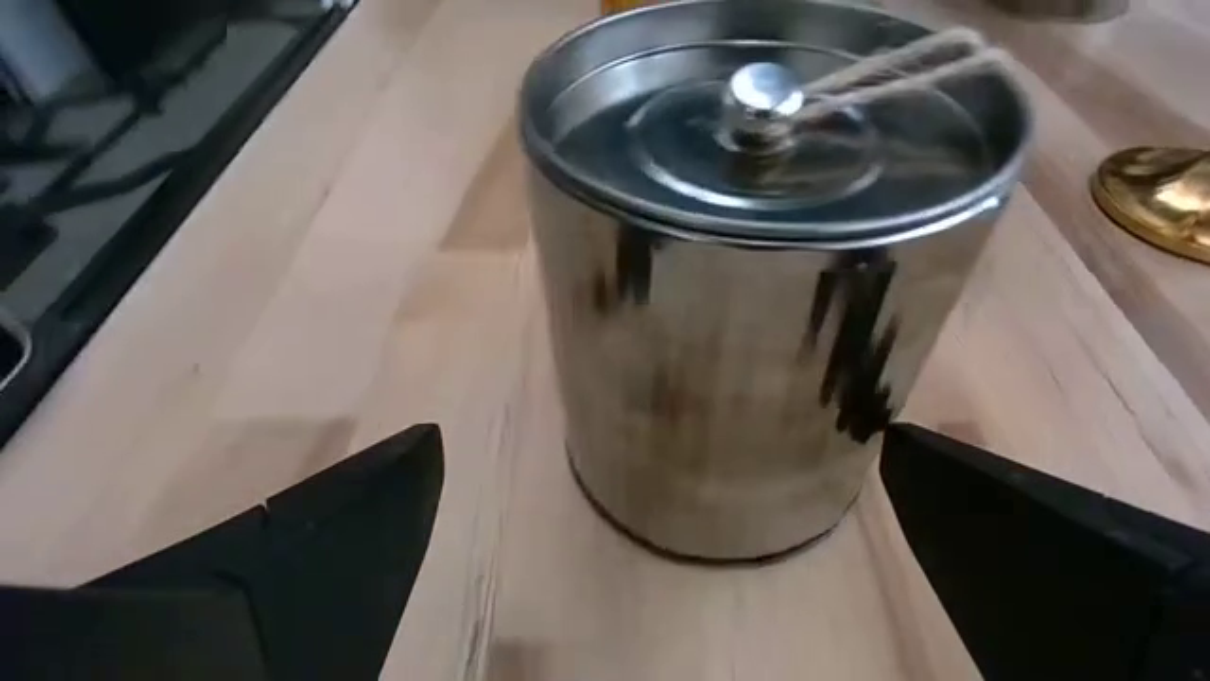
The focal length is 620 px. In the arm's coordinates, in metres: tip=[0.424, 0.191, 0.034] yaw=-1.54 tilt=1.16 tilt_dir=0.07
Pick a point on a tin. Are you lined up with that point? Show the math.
Tin: at (766, 265)
Spot straight below the gripper: (676, 447)
Gap right in the picture ≈ 0.011 m
Gap up in the picture ≈ -0.006 m, after correcting for the viewing angle (in raw pixels, the point is above the landing spot)
Picture right, in the arm's axes = (cos(yaw), sin(yaw)) = (cos(-1.54), sin(-1.54)) = (0.031, -1.000)
Picture up, in the arm's axes = (-sin(yaw), cos(yaw)) = (1.000, 0.031)
Move = gap right × picture right + gap up × picture up = 0.011 × (0.031, -1.000) + (-0.006) × (1.000, 0.031) = (-0.006, -0.011) m
Target = tip + move = (0.424, 0.191) + (-0.006, -0.011) = (0.418, 0.180) m
Distance to move = √((-0.006)² + (-0.011)²) = 0.013 m
Lined up (within 0.02 m)? 0.013 < 0.02, so yes
